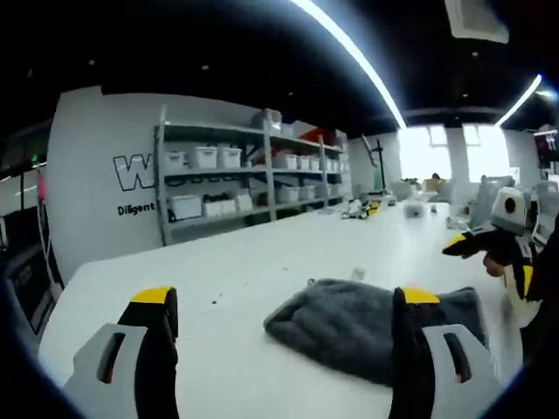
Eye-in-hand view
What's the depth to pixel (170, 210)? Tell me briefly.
About 6.5 feet.
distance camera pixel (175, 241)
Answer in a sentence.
Pixel (175, 241) sits about 7.2 feet away.
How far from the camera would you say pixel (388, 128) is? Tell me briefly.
14.7 feet from the camera.
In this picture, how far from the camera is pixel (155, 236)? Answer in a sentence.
I'd say 6.6 feet.
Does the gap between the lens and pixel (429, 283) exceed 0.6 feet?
Yes.
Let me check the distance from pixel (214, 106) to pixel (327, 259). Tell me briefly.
Around 10.1 feet, point to point.
